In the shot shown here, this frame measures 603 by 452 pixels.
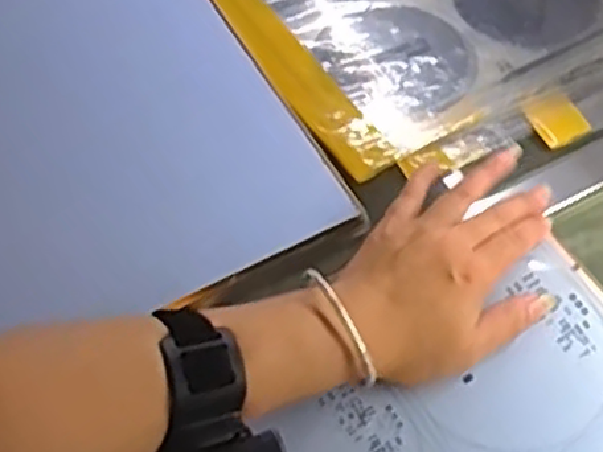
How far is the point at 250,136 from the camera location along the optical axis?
85.0 centimetres

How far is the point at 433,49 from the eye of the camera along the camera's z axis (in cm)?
62.1

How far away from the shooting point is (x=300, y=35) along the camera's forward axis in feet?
2.088

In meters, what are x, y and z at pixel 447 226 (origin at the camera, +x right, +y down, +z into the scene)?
(0.086, 0.000, 0.502)

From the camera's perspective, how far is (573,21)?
2.062ft

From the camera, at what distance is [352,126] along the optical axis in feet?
1.903

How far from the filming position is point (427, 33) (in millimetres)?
632

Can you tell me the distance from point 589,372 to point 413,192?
5.62 inches

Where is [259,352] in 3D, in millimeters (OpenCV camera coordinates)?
(-20, 60, 431)

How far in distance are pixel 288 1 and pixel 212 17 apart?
14.1cm

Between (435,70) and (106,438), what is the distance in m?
0.349

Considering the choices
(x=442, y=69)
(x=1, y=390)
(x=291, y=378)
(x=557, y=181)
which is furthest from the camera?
(x=442, y=69)

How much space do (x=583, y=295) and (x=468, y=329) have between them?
87mm

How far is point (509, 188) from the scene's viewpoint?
1.802 feet

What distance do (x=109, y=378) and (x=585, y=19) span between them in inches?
17.46

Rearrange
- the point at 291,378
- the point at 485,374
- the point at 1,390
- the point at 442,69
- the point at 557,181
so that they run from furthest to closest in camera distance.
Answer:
the point at 442,69, the point at 557,181, the point at 485,374, the point at 291,378, the point at 1,390

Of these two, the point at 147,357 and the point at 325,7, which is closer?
the point at 147,357

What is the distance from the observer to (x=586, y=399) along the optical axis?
1.563 ft

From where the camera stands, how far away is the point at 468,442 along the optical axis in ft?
1.536

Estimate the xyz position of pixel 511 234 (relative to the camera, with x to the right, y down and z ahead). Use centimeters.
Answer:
(12.4, 0.5, 50.5)

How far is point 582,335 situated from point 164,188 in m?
0.494

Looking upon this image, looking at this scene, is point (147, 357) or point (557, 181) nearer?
point (147, 357)

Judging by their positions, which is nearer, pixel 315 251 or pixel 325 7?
pixel 315 251
